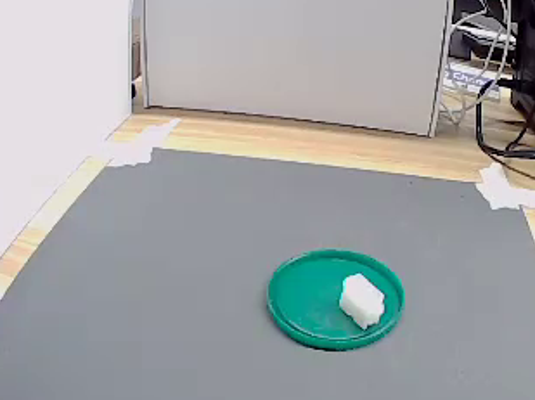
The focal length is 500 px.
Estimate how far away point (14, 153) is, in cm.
32.1
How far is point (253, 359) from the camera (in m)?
0.262
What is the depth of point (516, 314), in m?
0.295
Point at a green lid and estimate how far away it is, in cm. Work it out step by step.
Location: (305, 286)
Endpoints: (269, 299), (402, 299)
Apparent size = 402 - 269 = 133 px
Actual size ≈ 8.4 cm
Depth = focal length · actual size / apparent size = 500 · 8.4 / 133 = 31.6 cm
